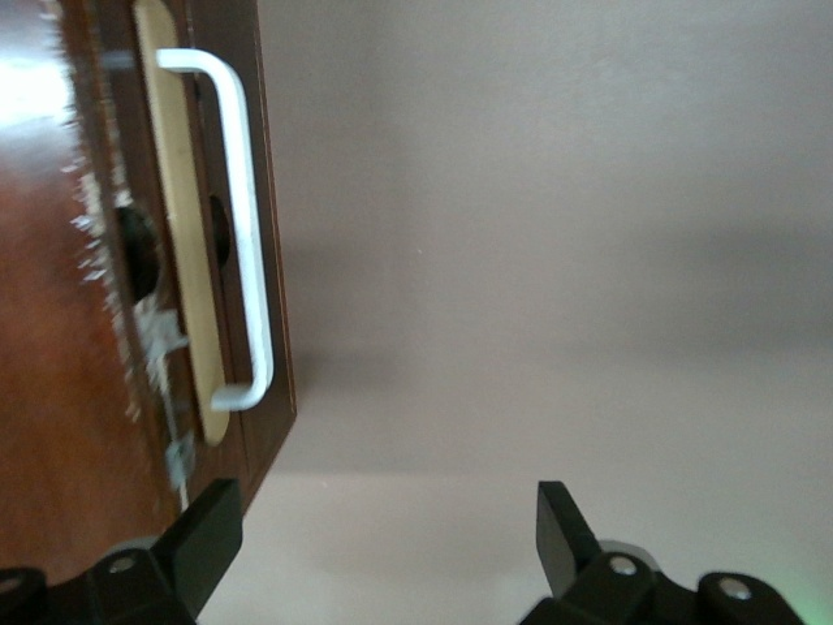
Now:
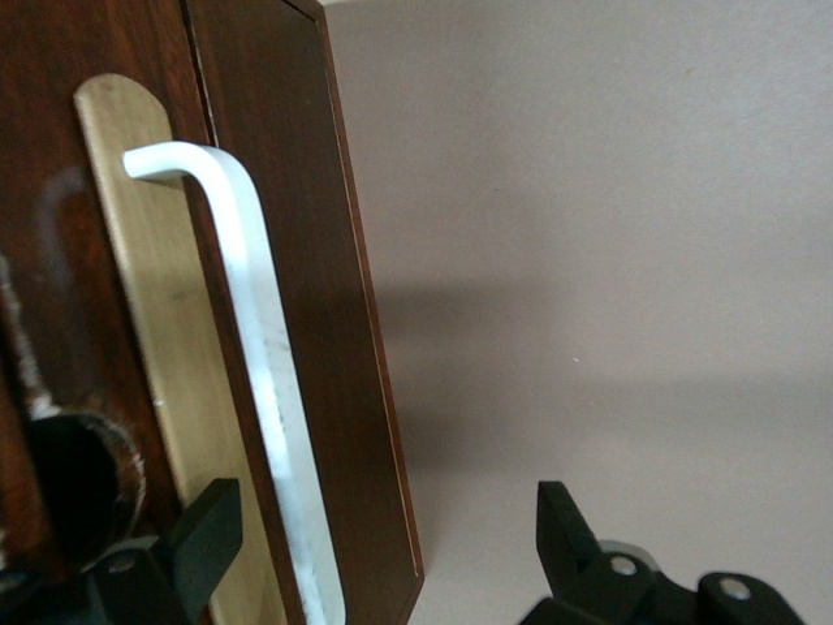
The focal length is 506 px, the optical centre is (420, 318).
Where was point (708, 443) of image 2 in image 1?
[496, 310]
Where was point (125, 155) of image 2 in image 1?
[158, 51]
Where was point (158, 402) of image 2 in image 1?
[169, 217]
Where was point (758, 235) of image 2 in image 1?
[534, 177]
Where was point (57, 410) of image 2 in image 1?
[129, 202]
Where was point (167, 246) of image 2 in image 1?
[175, 117]
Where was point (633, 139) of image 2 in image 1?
[468, 102]
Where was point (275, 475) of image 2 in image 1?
[244, 270]
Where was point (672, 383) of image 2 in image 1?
[478, 269]
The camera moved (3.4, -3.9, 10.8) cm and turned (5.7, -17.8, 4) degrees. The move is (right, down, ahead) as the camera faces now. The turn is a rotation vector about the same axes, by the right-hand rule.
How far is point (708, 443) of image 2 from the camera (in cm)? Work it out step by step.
In image 1: (496, 310)
Lens distortion: small
Without the rotation = (496, 310) rotated by (-5.7, 17.8, -4) degrees = (672, 351)
Parallax in y = 351 - 443 = -92 px
Pixels from centre = 351 - 318 = 33 px
Depth = (focal length · move down - pixels from centre · move ahead) / parallax = (506 · (-3.9) - 33 · 10.8) / (-92) = (-1973.4 - 356.4) / (-92) = -2329.8 / (-92) = 25.3 cm
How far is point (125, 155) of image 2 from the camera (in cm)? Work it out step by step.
In image 1: (158, 51)
Lens distortion: small
Without the rotation = (158, 51) rotated by (-5.7, 17.8, -4) degrees = (328, 146)
Parallax in x = 328 - 125 = 203 px
Pixels from centre = 328 - 420 = -92 px
Depth = (focal length · move right - pixels from centre · move ahead) / parallax = (506 · 3.4 - (-92) · 10.8) / 203 = (1720.4 - (-993.6)) / 203 = 2714 / 203 = 13.4 cm
